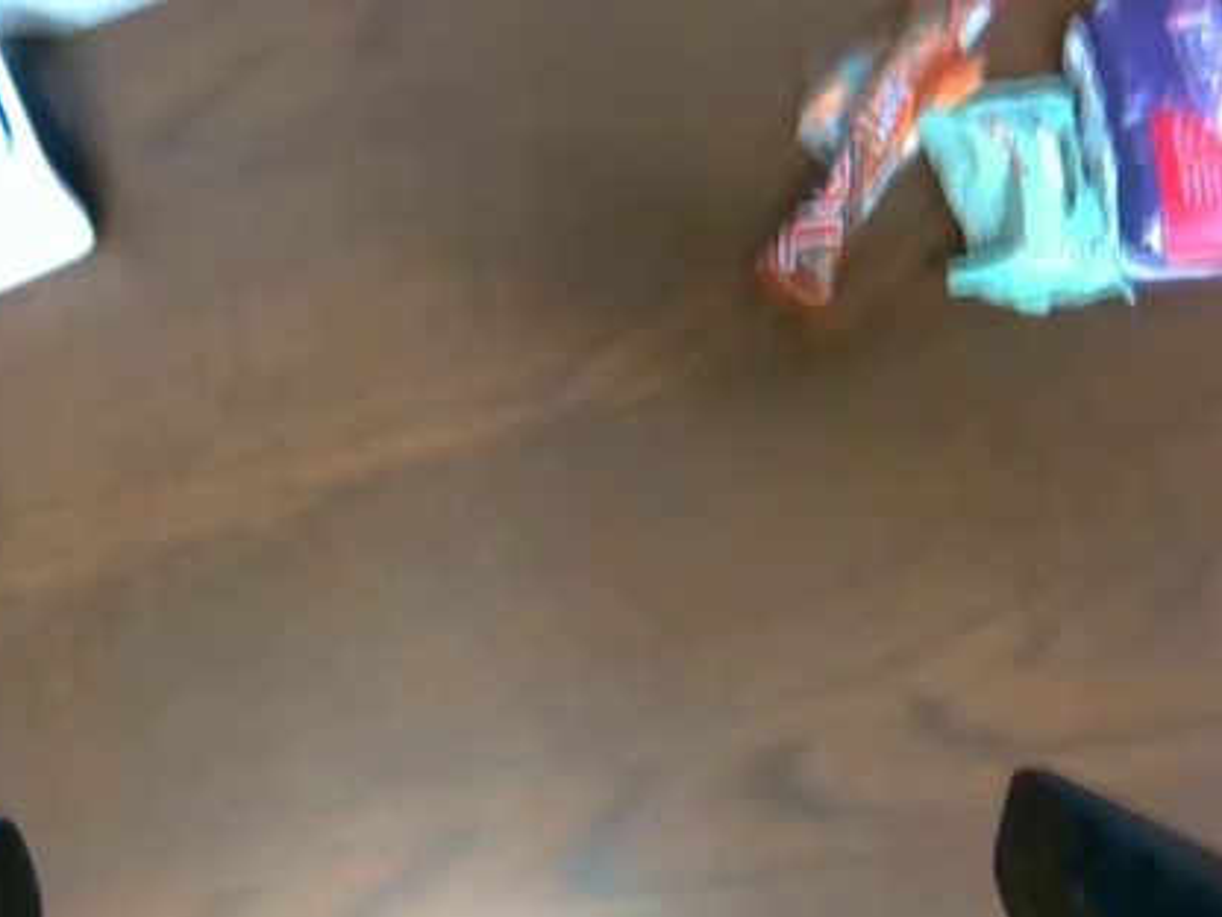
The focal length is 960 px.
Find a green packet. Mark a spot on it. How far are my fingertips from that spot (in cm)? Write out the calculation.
Where the fingertips would meet: at (485, 875), depth: about 9.5 cm
Green packet: at (1035, 210), depth: about 42.6 cm
Ahead = object depth - fingertip depth = 42.6 - 9.5 = 33.1 cm
Right of the fingertips: about 24.7 cm
Down from the fingertips: about -17.7 cm
Distance = sqrt(ahead^2 + right^2 + down^2) = sqrt(33.1^2 + 24.7^2 + (-17.7)^2) = 44.9 cm
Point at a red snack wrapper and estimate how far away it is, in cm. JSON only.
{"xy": [929, 72], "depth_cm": 44.3}
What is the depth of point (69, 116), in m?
0.57
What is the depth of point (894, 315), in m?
0.47
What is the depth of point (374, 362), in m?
0.51
